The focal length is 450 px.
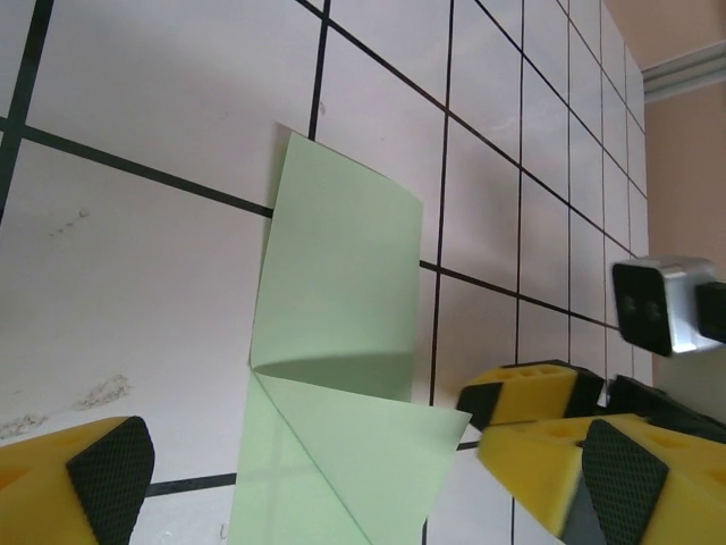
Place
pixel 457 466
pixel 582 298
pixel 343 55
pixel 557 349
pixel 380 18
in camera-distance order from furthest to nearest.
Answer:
pixel 582 298 > pixel 557 349 > pixel 457 466 > pixel 380 18 > pixel 343 55

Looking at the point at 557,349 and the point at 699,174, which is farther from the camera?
the point at 699,174

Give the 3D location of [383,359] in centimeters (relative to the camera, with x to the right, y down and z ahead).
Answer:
(1.1, 4.1, 22.1)

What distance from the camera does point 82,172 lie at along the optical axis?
5.22 inches

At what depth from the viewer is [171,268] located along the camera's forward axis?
150 millimetres

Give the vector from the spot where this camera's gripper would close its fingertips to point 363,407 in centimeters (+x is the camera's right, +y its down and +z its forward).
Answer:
(0.0, 2.3, 10.1)

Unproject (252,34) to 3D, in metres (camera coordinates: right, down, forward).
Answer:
(-0.043, -0.096, 0.178)

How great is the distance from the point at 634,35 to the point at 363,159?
2.100 ft

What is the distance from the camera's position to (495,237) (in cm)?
30.9

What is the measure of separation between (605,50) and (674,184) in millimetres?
270

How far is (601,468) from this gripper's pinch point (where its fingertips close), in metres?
0.05

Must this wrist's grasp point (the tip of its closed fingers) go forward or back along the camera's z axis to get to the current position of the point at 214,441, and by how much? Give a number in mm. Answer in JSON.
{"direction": "forward", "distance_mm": 62}

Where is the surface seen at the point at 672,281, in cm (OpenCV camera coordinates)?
(13.4, 0.2, 19.1)

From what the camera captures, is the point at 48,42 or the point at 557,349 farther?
the point at 557,349

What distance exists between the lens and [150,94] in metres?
0.15

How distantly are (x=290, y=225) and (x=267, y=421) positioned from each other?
7.8 cm

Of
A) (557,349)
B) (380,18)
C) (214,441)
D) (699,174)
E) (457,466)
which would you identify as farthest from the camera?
(699,174)

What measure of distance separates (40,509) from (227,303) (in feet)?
0.33

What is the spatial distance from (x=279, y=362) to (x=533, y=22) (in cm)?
37.3

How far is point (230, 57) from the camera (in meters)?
0.17

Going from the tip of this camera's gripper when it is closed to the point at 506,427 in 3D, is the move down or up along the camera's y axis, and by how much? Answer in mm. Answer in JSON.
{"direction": "down", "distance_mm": 27}

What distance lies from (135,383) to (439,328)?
0.16 m

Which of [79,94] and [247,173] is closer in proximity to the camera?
[79,94]

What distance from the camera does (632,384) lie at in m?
0.22

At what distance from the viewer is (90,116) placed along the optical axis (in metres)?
0.14

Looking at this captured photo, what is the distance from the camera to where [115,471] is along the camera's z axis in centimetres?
8.3

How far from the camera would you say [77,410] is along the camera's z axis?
0.13 m
